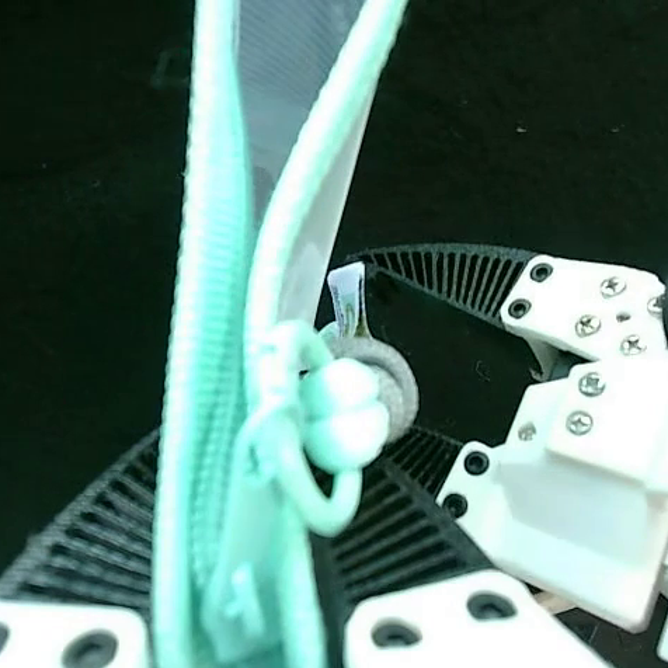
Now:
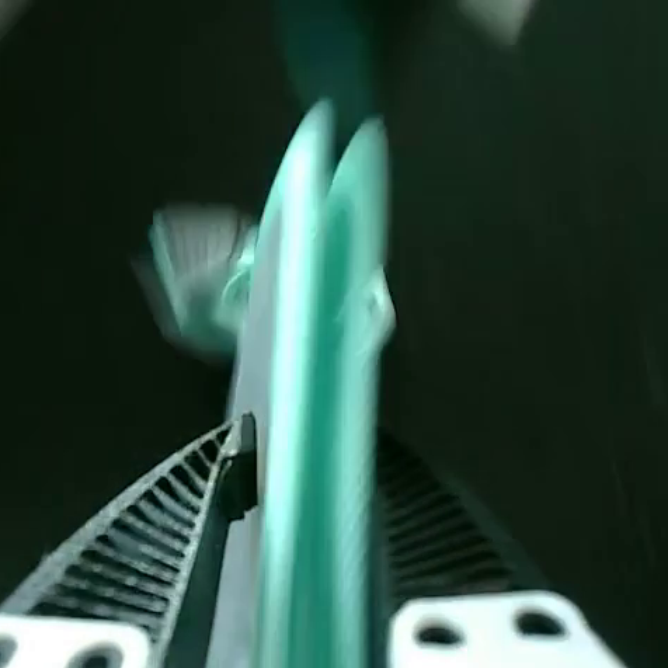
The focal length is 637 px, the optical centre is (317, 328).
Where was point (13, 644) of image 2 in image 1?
on the gripper
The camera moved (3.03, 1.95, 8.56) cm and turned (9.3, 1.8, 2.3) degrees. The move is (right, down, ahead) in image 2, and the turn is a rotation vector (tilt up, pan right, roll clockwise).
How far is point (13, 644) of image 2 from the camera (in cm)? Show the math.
Same point in image 1: it moves with the camera, so can't triangulate
Depth by eye ≈ 7.2 cm
